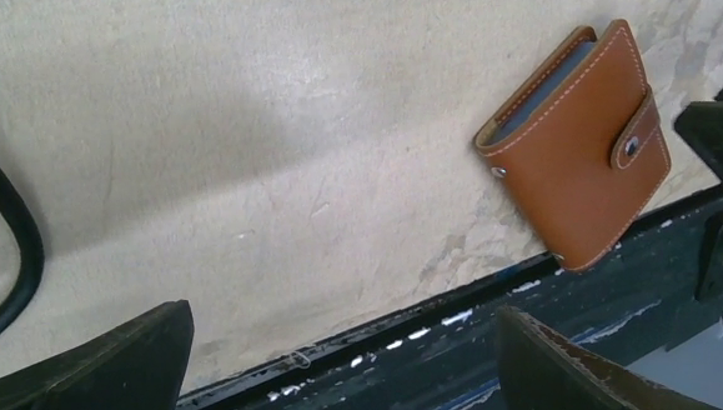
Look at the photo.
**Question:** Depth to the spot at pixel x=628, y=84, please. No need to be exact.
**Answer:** About 23 cm

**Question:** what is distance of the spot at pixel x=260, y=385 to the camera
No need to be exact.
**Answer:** About 23 cm

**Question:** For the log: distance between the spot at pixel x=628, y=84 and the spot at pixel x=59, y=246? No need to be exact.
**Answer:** About 23 cm

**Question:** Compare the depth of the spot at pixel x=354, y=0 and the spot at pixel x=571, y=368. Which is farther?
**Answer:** The spot at pixel x=354, y=0

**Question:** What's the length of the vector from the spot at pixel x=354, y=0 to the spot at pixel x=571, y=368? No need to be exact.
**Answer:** About 13 cm

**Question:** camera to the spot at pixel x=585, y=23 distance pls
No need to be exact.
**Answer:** About 23 cm

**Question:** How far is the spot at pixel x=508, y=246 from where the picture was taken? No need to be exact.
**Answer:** About 27 cm

